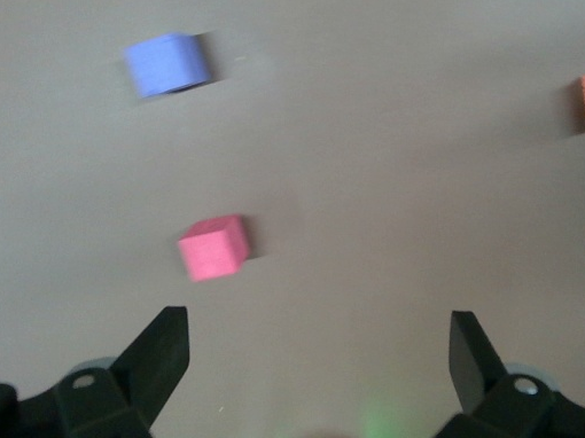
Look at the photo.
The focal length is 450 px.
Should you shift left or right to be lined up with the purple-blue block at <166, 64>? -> left
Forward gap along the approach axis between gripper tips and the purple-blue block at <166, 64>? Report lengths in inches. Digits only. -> 14
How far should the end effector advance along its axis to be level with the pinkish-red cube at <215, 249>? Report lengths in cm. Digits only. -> 39
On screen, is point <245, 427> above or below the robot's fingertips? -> below
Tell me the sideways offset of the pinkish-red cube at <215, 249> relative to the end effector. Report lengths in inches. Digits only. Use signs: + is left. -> 6
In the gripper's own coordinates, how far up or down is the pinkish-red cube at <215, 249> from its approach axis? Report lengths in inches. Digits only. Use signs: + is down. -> 3
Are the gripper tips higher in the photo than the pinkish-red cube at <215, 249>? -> no
